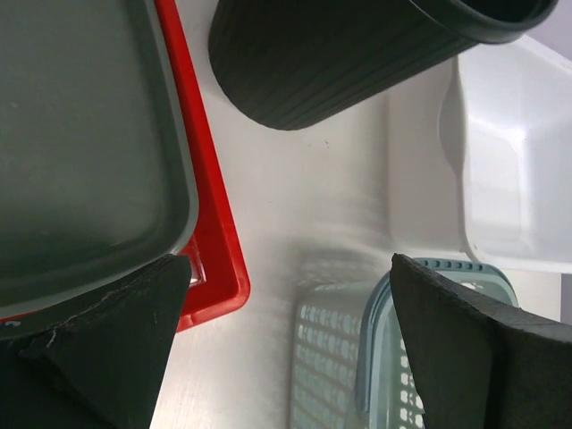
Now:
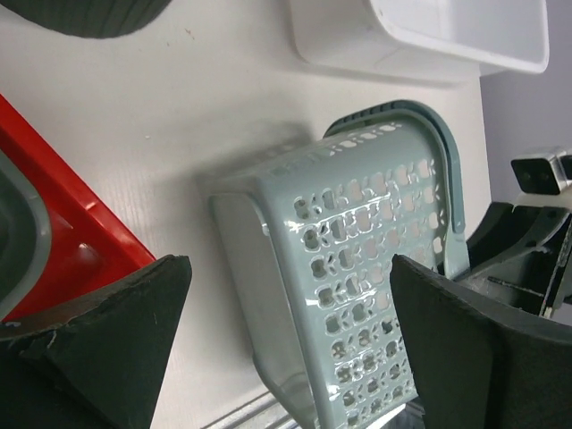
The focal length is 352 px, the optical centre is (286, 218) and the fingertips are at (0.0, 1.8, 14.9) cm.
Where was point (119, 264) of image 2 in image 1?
[217, 286]
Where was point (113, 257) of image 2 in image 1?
[216, 279]
